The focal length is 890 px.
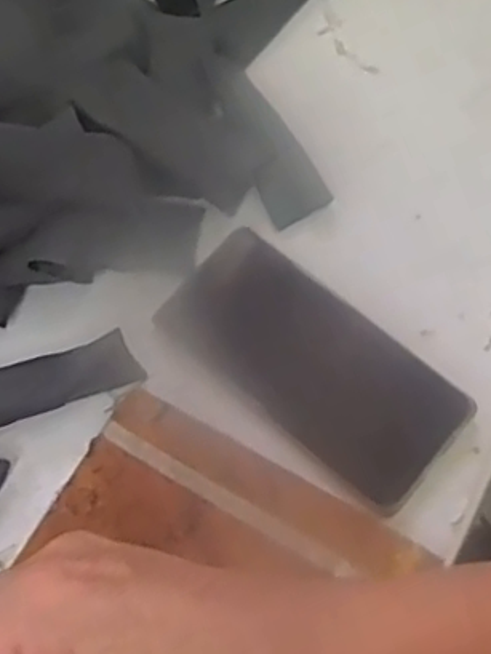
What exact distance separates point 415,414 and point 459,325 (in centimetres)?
6.2

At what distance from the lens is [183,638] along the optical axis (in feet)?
0.761

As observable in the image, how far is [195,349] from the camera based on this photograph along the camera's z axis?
0.487m

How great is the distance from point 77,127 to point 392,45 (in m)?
0.210

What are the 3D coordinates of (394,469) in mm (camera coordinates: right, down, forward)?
(76, 72, 450)

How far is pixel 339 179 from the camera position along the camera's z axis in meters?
0.510

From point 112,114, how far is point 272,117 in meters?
0.092

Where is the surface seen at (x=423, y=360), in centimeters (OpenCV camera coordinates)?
(9.5, 1.8, 47.1)

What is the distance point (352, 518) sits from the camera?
437 mm

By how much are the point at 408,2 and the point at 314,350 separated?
25.0 cm

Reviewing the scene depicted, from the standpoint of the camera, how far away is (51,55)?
476mm

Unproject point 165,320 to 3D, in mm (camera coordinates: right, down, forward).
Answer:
(-43, -4, 491)

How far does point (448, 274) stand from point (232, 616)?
298 mm

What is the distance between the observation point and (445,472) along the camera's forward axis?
0.449 metres

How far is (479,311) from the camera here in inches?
18.93

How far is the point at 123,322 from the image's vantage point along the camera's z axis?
0.486m

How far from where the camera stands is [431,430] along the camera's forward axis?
17.65 inches
